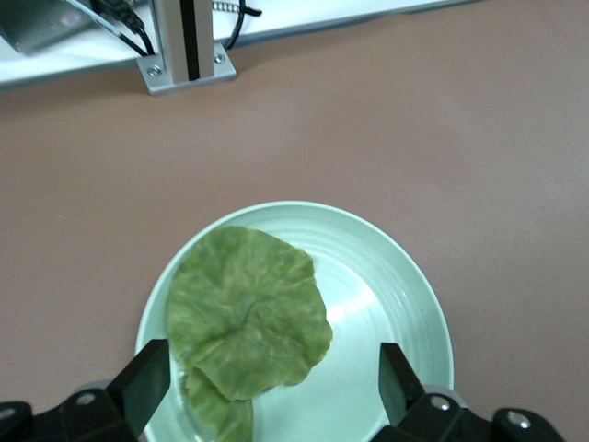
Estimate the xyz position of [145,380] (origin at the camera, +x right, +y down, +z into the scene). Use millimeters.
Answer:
(-54, 56, 127)

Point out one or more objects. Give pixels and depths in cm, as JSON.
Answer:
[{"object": "lettuce", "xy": [248, 313], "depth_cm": 23.5}, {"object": "plate", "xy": [395, 295], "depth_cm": 25.9}]

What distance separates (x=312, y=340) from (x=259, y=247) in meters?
0.07

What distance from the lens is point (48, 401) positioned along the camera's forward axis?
207mm

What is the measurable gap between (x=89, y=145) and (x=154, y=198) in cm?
7.0

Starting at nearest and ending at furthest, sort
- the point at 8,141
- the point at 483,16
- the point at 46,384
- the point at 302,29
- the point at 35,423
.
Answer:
the point at 35,423, the point at 46,384, the point at 8,141, the point at 302,29, the point at 483,16

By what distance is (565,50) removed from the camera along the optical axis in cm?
45.2

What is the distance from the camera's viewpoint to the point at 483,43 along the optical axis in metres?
0.43

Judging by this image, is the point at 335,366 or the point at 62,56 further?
the point at 62,56

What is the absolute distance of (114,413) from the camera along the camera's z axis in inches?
3.74

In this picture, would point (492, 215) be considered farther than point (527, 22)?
No

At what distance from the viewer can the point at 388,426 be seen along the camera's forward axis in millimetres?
88

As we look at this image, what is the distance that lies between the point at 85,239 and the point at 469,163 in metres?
0.34

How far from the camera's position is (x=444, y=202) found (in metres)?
0.32

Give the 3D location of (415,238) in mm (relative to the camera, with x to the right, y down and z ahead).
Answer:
(98, 11, 297)

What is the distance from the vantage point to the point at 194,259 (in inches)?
9.18

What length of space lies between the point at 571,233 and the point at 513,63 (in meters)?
0.22

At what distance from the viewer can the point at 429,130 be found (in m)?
0.35
